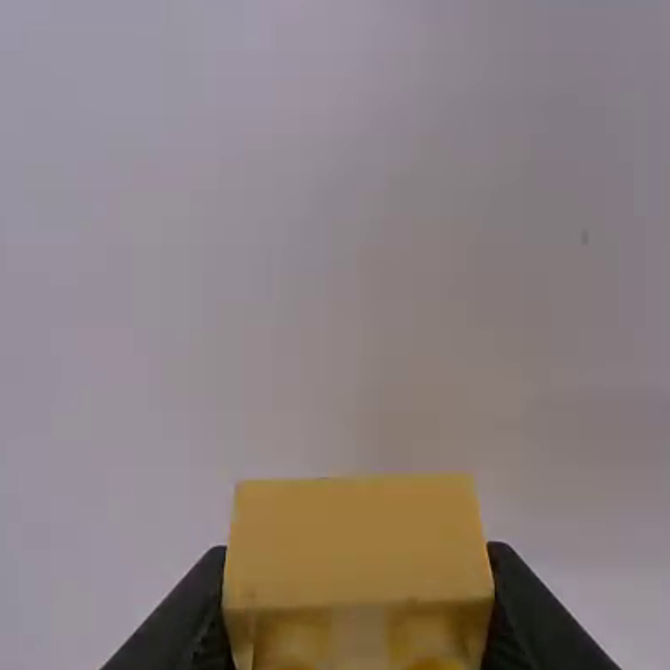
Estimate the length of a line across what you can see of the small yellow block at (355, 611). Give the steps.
Physical size: about 3.1 cm
Endpoints: (224, 616), (490, 607)
Size in the image = sqrt((490 - 224)^2 + (616 - 607)^2) = 266 px
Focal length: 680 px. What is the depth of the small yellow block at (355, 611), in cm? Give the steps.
Depth = focal length * physical size / size in the image = 680 * 3.1 / 266 = 7.9 cm
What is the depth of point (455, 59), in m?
0.107
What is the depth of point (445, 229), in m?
0.120
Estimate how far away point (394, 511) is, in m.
0.086
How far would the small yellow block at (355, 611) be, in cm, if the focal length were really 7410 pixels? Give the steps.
Depth = focal length * physical size / size in the image = 7410 * 3.1 / 266 = 86.4 cm
